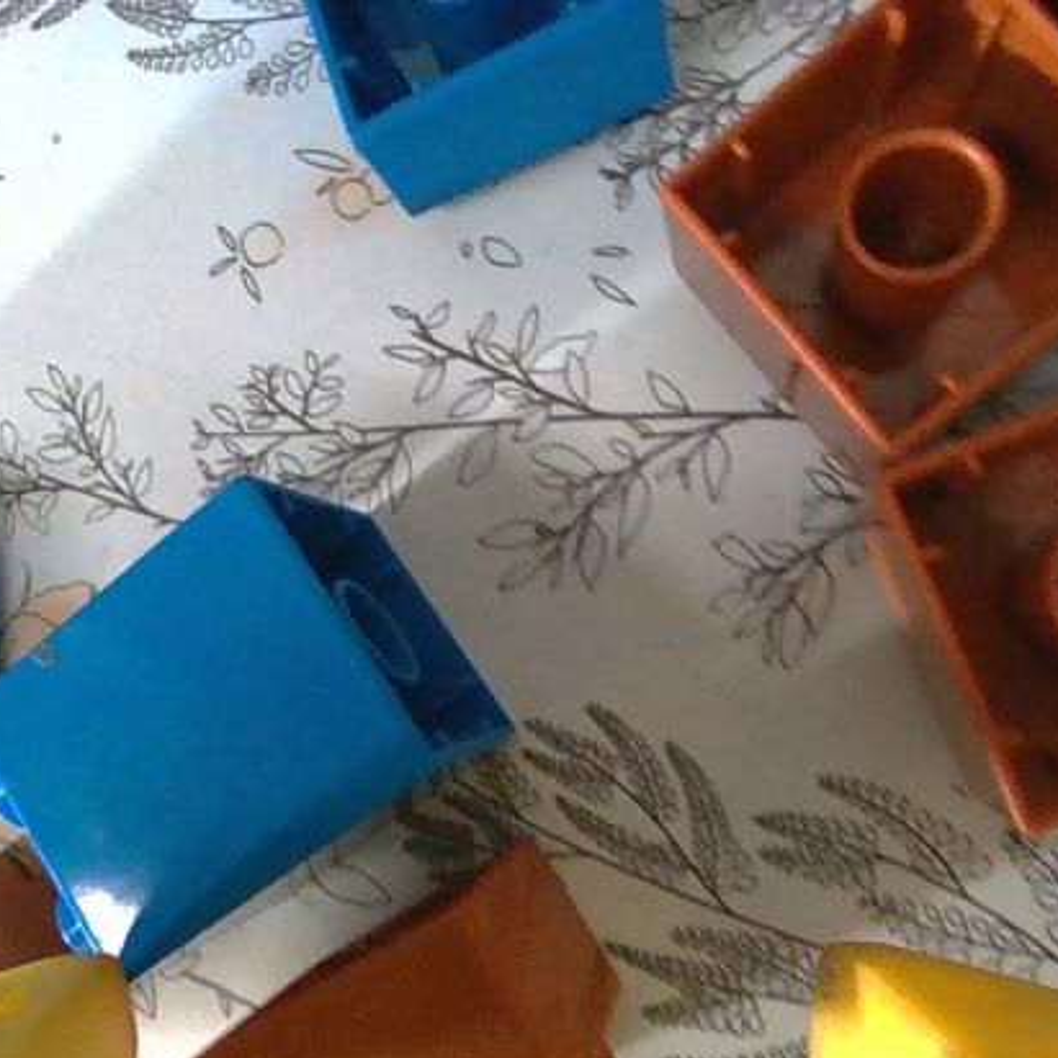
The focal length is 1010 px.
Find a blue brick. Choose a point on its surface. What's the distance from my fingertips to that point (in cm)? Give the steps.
Where the fingertips would meet: at (473, 1000), depth: about 9.3 cm
Blue brick: at (222, 722), depth: about 9.0 cm
Ahead = object depth - fingertip depth = 9.0 - 9.3 = -0.3 cm
Right of the fingertips: about -2.2 cm
Down from the fingertips: about -2.6 cm
Distance = sqrt(ahead^2 + right^2 + down^2) = sqrt((-0.3)^2 + (-2.2)^2 + (-2.6)^2) = 3.4 cm
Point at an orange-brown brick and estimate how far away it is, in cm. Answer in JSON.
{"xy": [402, 1043], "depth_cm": 8.4}
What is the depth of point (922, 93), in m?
0.10
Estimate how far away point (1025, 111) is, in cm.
8.6
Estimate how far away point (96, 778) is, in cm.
9.3
